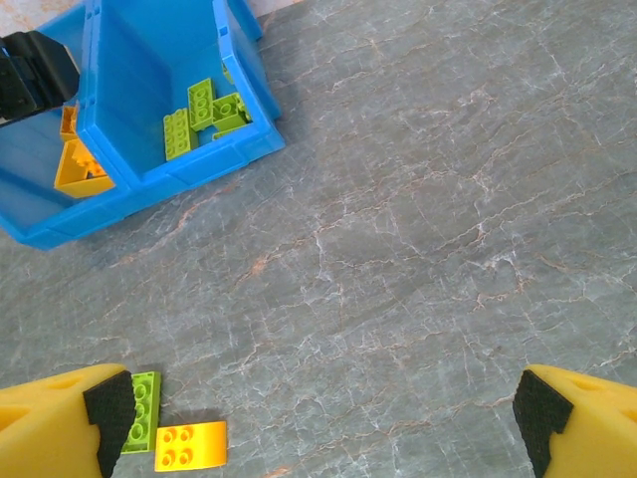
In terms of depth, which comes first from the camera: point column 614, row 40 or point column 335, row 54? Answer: point column 614, row 40
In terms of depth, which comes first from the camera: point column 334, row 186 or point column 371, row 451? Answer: point column 371, row 451
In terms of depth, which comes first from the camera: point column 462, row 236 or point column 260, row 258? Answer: point column 462, row 236
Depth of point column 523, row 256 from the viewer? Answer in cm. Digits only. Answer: 29.0
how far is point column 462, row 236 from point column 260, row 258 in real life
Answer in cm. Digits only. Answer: 18.0
